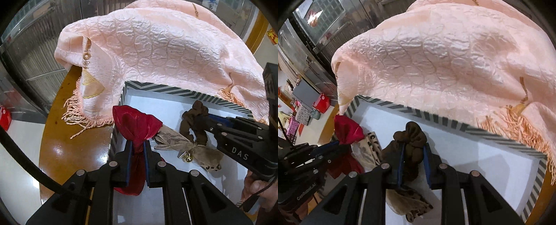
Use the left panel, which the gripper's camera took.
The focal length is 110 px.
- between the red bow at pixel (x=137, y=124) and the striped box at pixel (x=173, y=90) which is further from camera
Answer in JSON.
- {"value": "striped box"}
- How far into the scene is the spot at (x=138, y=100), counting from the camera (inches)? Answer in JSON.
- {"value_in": 7.0}
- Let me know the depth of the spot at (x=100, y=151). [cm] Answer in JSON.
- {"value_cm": 14.8}
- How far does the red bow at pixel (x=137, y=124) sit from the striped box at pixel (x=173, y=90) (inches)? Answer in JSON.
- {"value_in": 3.3}
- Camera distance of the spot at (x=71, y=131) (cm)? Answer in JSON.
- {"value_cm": 15.5}
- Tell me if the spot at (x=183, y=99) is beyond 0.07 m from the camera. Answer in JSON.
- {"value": true}
